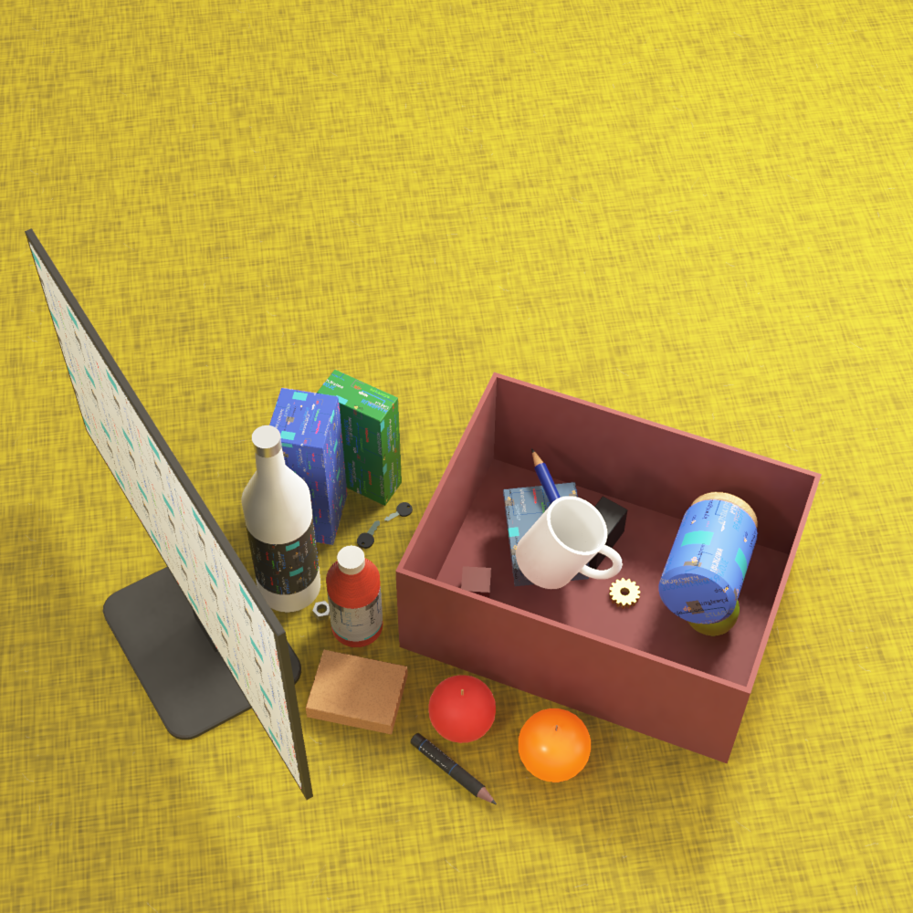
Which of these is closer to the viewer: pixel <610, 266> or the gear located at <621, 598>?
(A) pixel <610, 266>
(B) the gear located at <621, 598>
(B) the gear located at <621, 598>
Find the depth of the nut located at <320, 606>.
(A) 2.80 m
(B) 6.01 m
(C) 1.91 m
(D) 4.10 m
(C) 1.91 m
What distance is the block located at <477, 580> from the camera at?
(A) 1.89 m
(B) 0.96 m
(A) 1.89 m
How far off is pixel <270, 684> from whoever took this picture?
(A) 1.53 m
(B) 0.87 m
(A) 1.53 m
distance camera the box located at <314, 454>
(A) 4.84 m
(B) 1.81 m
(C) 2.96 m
(B) 1.81 m
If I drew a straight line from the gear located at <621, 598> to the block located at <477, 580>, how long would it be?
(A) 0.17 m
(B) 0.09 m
(A) 0.17 m
